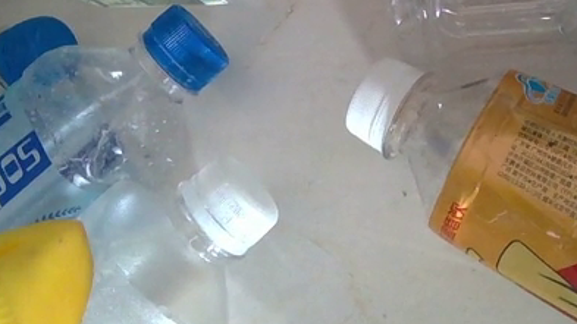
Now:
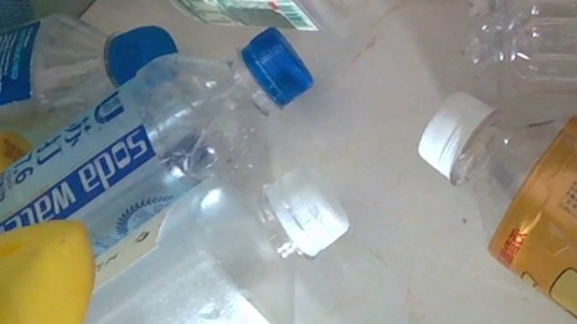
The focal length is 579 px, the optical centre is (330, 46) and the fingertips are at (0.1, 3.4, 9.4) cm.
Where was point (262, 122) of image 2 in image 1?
[175, 111]
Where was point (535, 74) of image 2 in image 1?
[462, 29]
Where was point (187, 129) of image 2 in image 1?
[87, 130]
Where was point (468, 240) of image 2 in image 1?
[408, 214]
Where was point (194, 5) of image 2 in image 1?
out of view
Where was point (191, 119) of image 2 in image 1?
[91, 118]
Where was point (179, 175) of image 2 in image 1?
[83, 183]
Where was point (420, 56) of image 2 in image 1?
[343, 21]
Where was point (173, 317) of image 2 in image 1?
out of view
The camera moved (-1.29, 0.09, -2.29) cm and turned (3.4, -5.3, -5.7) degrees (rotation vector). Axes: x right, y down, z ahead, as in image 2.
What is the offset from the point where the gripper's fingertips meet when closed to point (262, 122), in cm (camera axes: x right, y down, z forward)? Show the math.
Match in image 1: (175, 111)
Lens distortion: small
Corrected for the turn = (175, 111) rotated by (-3.4, 5.3, 5.7) degrees = (223, 131)
Parallax in x = 223 - 262 = -39 px
Pixels from centre = 223 - 330 = -107 px
Depth = (focal length × move right - pixels from centre × move ahead) / parallax = (579 × (-1.29) - (-107) × (-2.29)) / (-39) = (-746.91 - 245.03) / (-39) = -991.94 / (-39) = 25.4 cm
Right of the camera = (x - centre x) × depth / focal length = (262 - 330) × 25.4 / 579 = -3.0 cm
Down from the camera = (y - centre y) × depth / focal length = (122 - 46) × 25.4 / 579 = 3.3 cm
Offset = (right, down, depth) - fingertips = (-3.0, 3.3, 25.4) - (0.1, 3.4, 9.4) = (-3.1, -0.1, 16.0) cm
Between the fingers? no
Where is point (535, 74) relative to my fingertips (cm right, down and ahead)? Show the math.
Match in image 1: (462, 29)
Lens distortion: small
Corrected for the turn = (462, 29) rotated by (-3.4, 5.3, 5.7) degrees = (519, 80)
Parallax in x = 519 - 535 = -16 px
Pixels from centre = 519 - 330 = 189 px
Depth = (focal length × move right - pixels from centre × move ahead) / parallax = (579 × (-1.29) - 189 × (-2.29)) / (-16) = (-746.91 - (-432.81)) / (-16) = -314.1 / (-16) = 19.6 cm
Right of the camera = (x - centre x) × depth / focal length = (535 - 330) × 19.6 / 579 = 6.9 cm
Down from the camera = (y - centre y) × depth / focal length = (74 - 46) × 19.6 / 579 = 0.9 cm
Offset = (right, down, depth) - fingertips = (6.9, 0.9, 19.6) - (0.1, 3.4, 9.4) = (6.8, -2.5, 10.2) cm
Between the fingers? no
